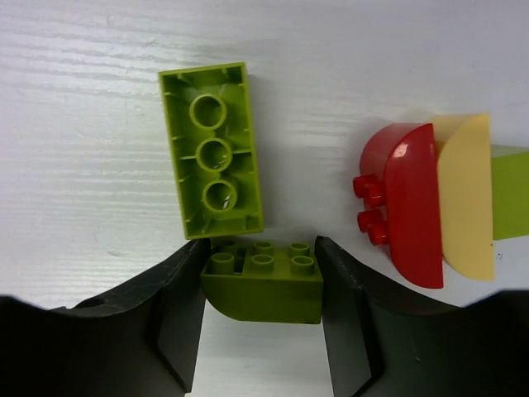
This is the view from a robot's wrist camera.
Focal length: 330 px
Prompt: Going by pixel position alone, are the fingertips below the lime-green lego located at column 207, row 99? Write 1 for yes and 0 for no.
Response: 1

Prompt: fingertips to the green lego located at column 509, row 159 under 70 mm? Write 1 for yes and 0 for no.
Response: 0

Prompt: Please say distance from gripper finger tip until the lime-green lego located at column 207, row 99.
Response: 67 mm

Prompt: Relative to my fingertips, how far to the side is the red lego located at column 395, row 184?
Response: right 47 mm

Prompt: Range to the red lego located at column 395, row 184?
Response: 114 mm

